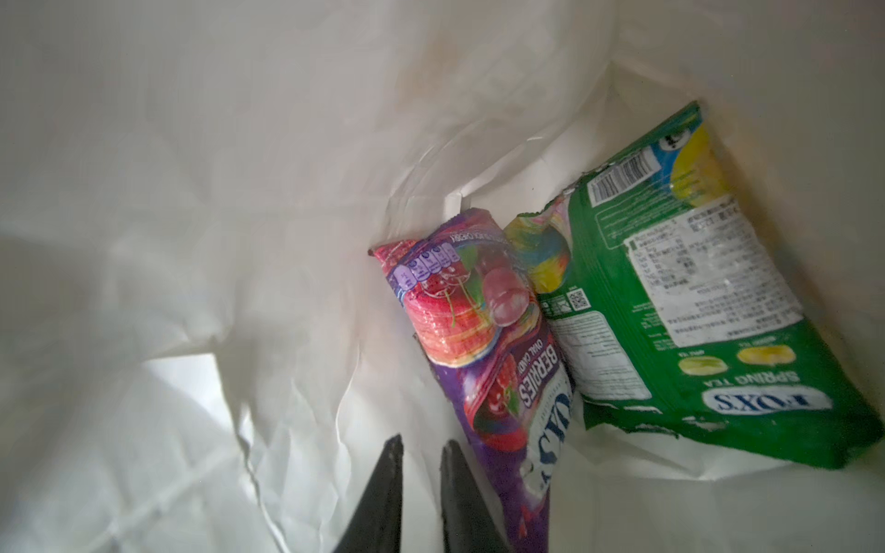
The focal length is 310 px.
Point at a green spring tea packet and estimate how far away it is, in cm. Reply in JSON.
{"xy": [694, 311], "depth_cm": 14.8}
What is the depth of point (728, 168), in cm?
13.7
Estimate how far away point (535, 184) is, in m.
0.221
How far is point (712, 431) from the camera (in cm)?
16.4
